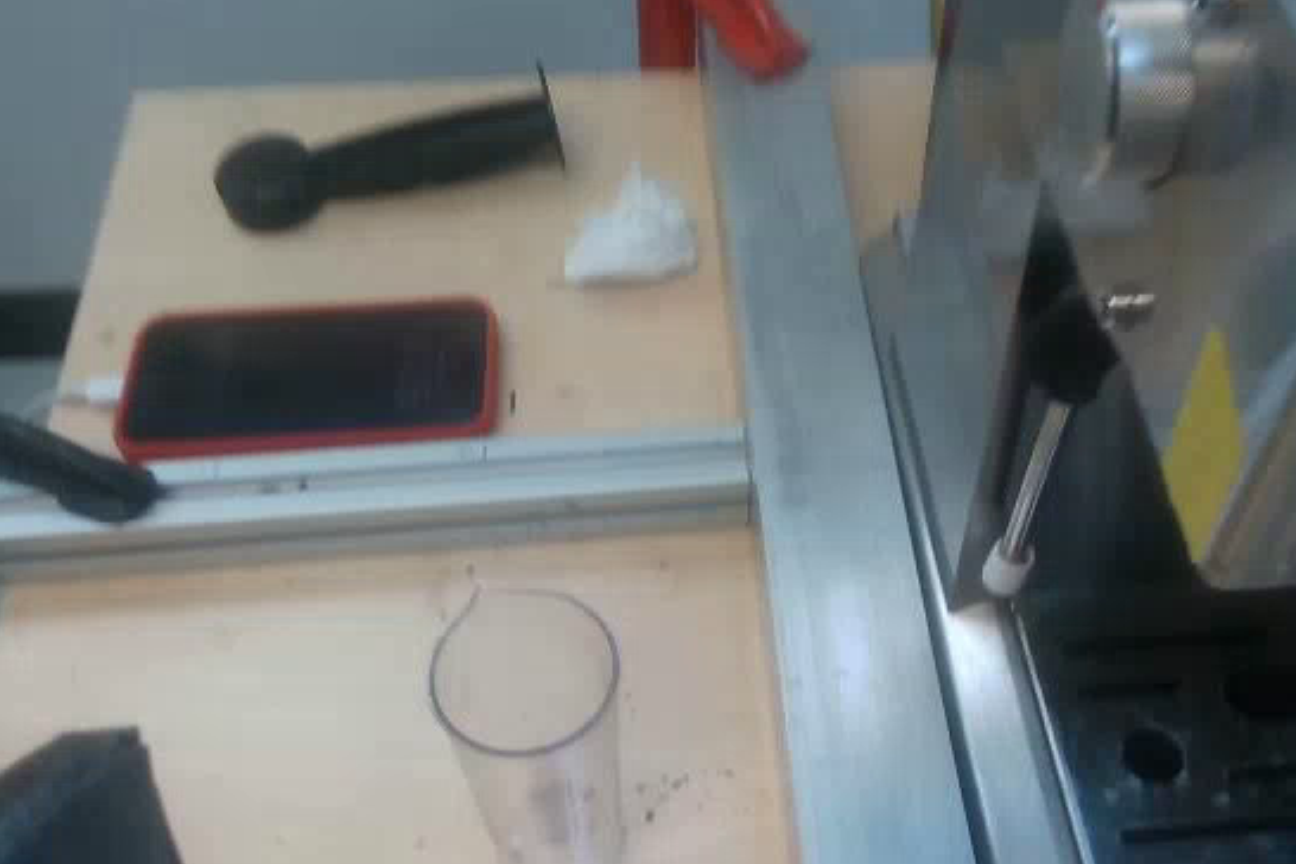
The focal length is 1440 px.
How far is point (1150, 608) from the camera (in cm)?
46.7
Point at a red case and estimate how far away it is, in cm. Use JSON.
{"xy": [309, 376], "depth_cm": 58.3}
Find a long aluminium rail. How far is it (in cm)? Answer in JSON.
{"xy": [834, 587], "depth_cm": 48.0}
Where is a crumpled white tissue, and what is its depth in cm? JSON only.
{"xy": [634, 233], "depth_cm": 61.9}
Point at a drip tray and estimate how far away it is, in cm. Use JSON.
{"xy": [1202, 815], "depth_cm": 42.5}
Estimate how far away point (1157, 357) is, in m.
0.283
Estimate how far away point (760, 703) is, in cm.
51.1
